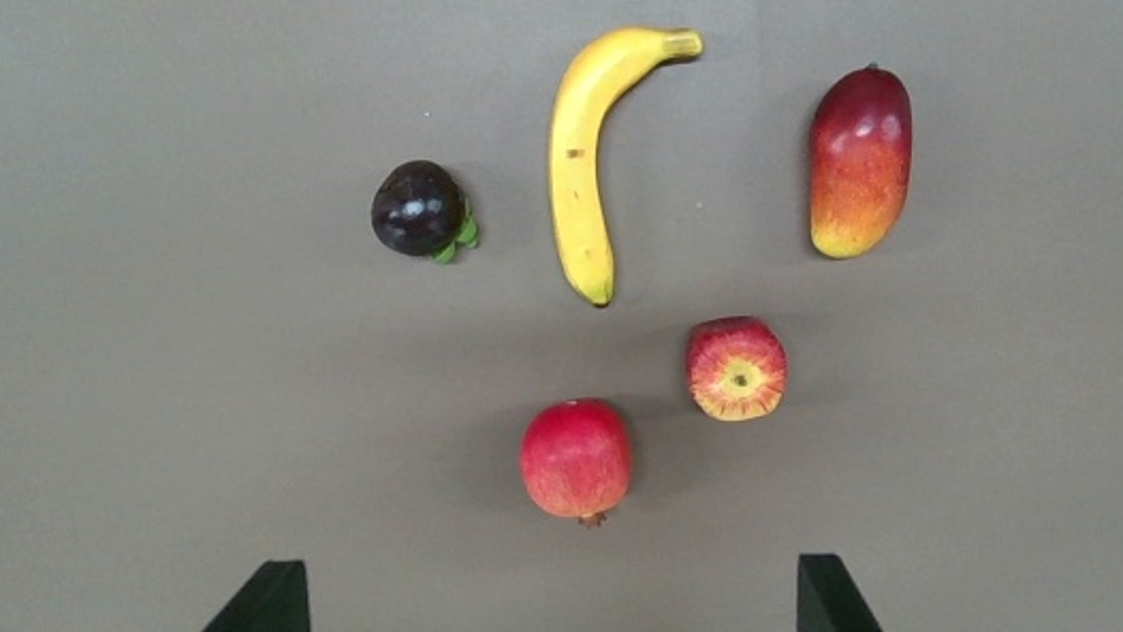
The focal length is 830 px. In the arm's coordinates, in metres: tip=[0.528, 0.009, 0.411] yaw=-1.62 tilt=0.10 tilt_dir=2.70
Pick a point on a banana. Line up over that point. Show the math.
Banana: at (615, 60)
Spot straight below the gripper: (618, 245)
Error right in the image ≈ 0.001 m
Error up in the image ≈ 0.122 m
Image right, in the arm's axes = (cos(yaw), sin(yaw)) = (cos(-1.62), sin(-1.62)) = (-0.049, -0.999)
Image up, in the arm's axes = (-sin(yaw), cos(yaw)) = (0.999, -0.049)
Move = error right × image right + error up × image up = 0.001 × (-0.049, -0.999) + 0.122 × (0.999, -0.049) = (0.122, -0.007) m
New position = tip + move = (0.528, 0.009) + (0.122, -0.007) = (0.650, 0.002) m
Length of the move = √(0.122² + (-0.007)²) = 0.122 m
Lined up already (within 0.02 m)? 0.122 ≥ 0.02, so no
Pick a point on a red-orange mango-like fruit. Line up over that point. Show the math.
Red-orange mango-like fruit: at (863, 120)
Spot straight below the gripper: (618, 245)
Error right in the image ≈ 0.151 m
Error up in the image ≈ 0.084 m
Image right, in the arm's axes = (cos(yaw), sin(yaw)) = (cos(-1.62), sin(-1.62)) = (-0.049, -0.999)
Image up, in the arm's axes = (-sin(yaw), cos(yaw)) = (0.999, -0.049)
Move = error right × image right + error up × image up = 0.151 × (-0.049, -0.999) + 0.084 × (0.999, -0.049) = (0.077, -0.155) m
New position = tip + move = (0.528, 0.009) + (0.077, -0.155) = (0.605, -0.146) m
Length of the move = √(0.077² + (-0.155)²) = 0.173 m
Lined up already (within 0.02 m)? 0.173 ≥ 0.02, so no
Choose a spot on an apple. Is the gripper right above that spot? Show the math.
Apple: at (735, 359)
Spot straight below the gripper: (618, 245)
Error right in the image ≈ 0.074 m
Error up in the image ≈ -0.063 m
Image right, in the arm's axes = (cos(yaw), sin(yaw)) = (cos(-1.62), sin(-1.62)) = (-0.049, -0.999)
Image up, in the arm's axes = (-sin(yaw), cos(yaw)) = (0.999, -0.049)
Move = error right × image right + error up × image up = 0.074 × (-0.049, -0.999) + (-0.063) × (0.999, -0.049) = (-0.067, -0.071) m
New position = tip + move = (0.528, 0.009) + (-0.067, -0.071) = (0.461, -0.062) m
Length of the move = √((-0.067)² + (-0.071)²) = 0.098 m
Lined up (within 0.02 m)? 0.098 ≥ 0.02, so no
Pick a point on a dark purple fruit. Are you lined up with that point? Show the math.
Dark purple fruit: at (421, 210)
Spot straight below the gripper: (618, 245)
Error right in the image ≈ -0.122 m
Error up in the image ≈ 0.032 m
Image right, in the arm's axes = (cos(yaw), sin(yaw)) = (cos(-1.62), sin(-1.62)) = (-0.049, -0.999)
Image up, in the arm's axes = (-sin(yaw), cos(yaw)) = (0.999, -0.049)
Move = error right × image right + error up × image up = -0.122 × (-0.049, -0.999) + 0.032 × (0.999, -0.049) = (0.038, 0.120) m
New position = tip + move = (0.528, 0.009) + (0.038, 0.120) = (0.566, 0.129) m
Length of the move = √(0.038² + 0.120²) = 0.126 m
Lined up (within 0.02 m)? 0.126 ≥ 0.02, so no
